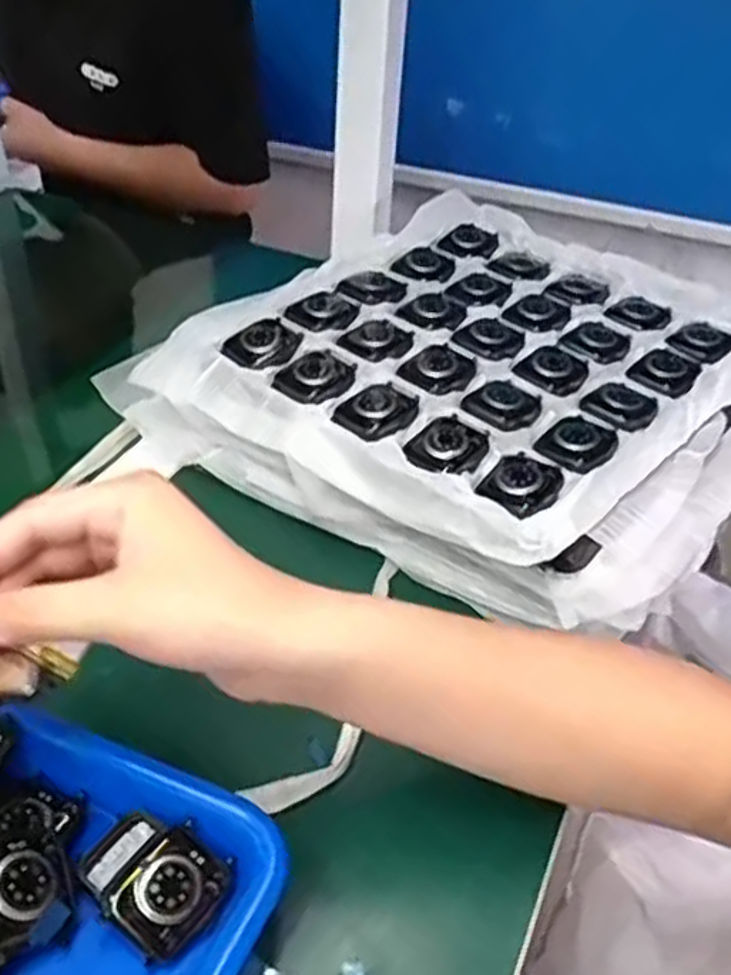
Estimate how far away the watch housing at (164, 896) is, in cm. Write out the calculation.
Endpoints: (109, 832), (205, 928)
True size ~ 5.2 cm
Size in pixels = sqrt((205 - 109)**2 + (928 - 832)**2) = 136 px
Focal length ~ 860 px
Distance from the camera = focal length * true size / size in pixels = 860 * 5.2 / 136 = 32.9 cm
